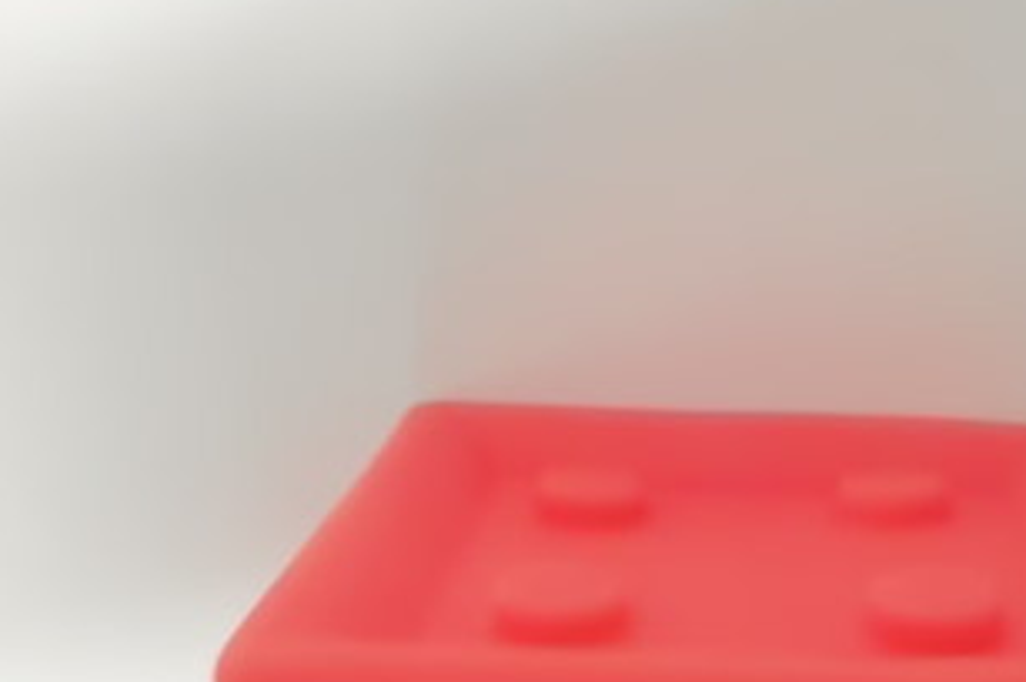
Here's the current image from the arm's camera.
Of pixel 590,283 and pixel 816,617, pixel 590,283 is lower.
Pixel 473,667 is 4.9 cm above the tabletop.
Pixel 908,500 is 1.7 cm above the tabletop.
